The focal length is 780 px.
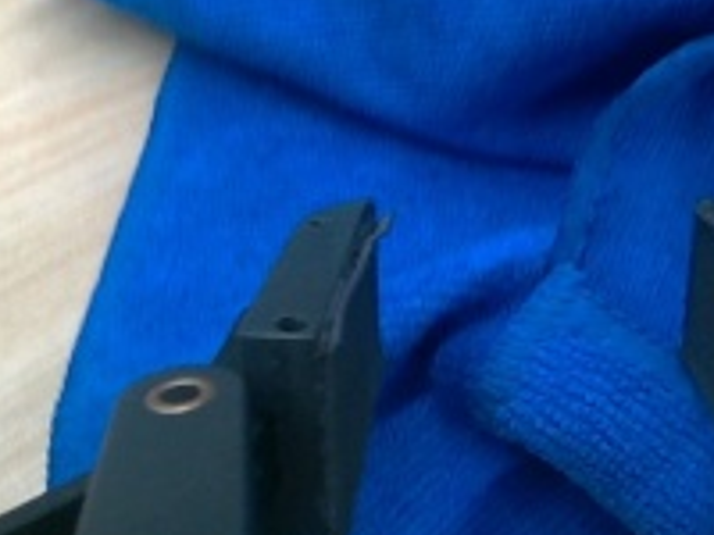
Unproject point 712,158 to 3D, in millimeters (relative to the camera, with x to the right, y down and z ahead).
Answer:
(67, -20, 138)

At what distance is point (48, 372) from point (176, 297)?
0.028m

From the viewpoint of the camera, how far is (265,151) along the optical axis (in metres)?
0.178

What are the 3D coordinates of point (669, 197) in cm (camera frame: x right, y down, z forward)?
(5.9, -1.3, 13.9)

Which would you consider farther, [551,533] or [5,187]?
[5,187]

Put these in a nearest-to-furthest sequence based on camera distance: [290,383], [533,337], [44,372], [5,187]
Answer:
[290,383] < [533,337] < [44,372] < [5,187]

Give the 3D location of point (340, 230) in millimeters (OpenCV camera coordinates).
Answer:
(-2, -4, 91)

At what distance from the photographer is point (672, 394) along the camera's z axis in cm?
9.7

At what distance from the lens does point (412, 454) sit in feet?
0.423

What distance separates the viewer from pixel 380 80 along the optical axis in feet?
0.555

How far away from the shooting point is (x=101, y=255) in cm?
17.1

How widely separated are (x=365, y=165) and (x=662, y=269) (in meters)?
0.069

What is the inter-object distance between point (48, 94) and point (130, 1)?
0.098ft

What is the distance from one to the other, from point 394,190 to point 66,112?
8.1cm

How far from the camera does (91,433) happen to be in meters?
0.144

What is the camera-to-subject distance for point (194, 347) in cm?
15.2

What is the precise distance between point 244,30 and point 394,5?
0.036 m

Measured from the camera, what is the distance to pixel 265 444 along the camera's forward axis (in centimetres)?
7.4

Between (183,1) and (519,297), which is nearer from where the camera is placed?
(519,297)

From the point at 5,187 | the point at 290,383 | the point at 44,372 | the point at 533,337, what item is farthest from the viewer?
the point at 5,187

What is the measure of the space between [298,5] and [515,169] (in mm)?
60

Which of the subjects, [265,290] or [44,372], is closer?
[265,290]

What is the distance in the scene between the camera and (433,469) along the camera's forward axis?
126mm
